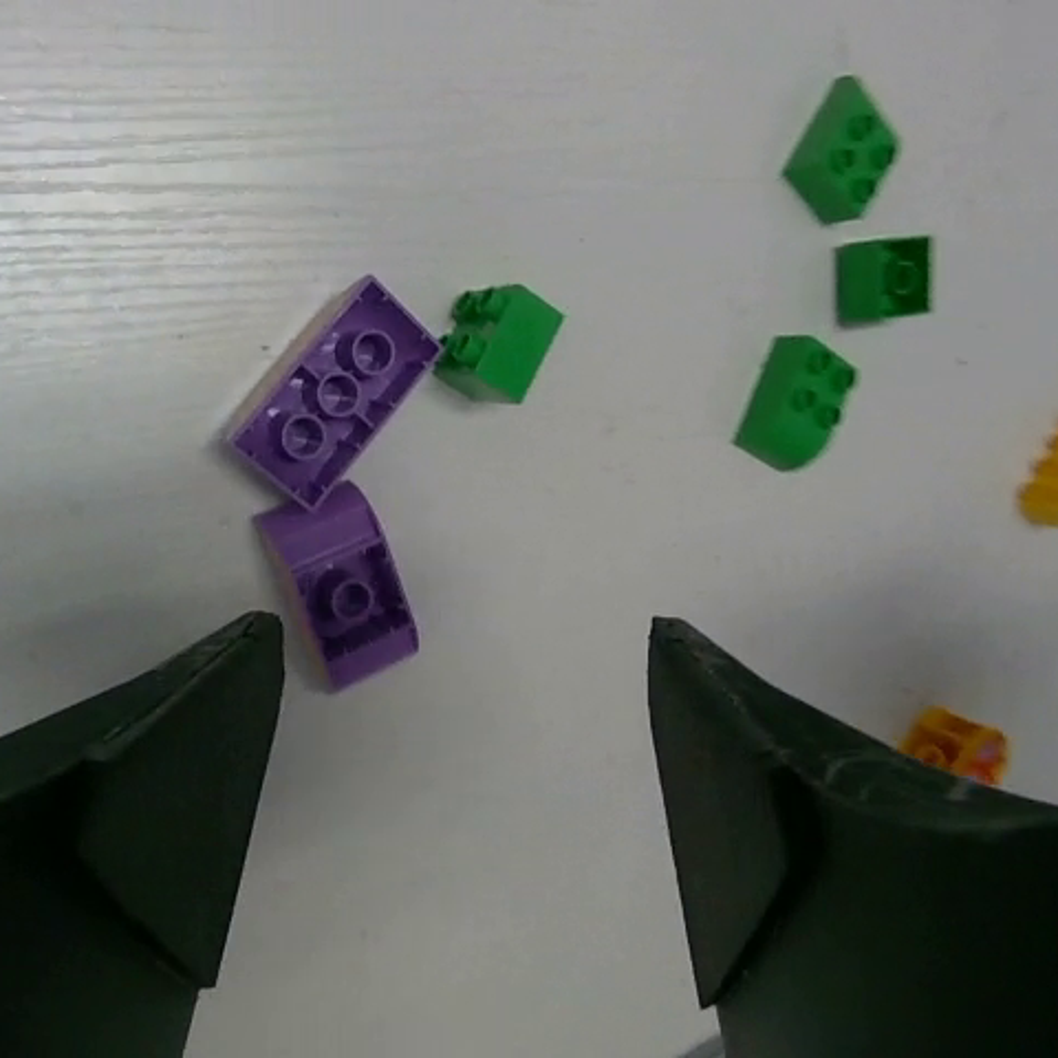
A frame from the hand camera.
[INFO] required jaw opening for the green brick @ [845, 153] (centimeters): 3.6
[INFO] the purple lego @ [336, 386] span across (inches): 1.4
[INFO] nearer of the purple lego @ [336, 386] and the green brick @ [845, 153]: purple lego
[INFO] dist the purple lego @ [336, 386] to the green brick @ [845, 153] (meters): 0.220
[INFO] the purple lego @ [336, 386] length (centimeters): 6.4
